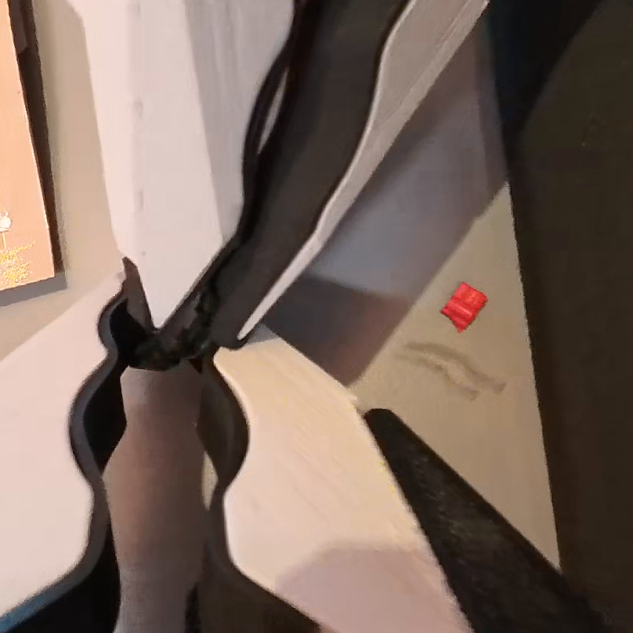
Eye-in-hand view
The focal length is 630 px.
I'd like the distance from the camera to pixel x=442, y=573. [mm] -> 74
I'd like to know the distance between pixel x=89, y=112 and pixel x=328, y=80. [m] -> 0.098
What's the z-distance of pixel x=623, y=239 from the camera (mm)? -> 139
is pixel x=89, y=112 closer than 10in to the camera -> yes
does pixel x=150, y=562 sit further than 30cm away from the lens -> no
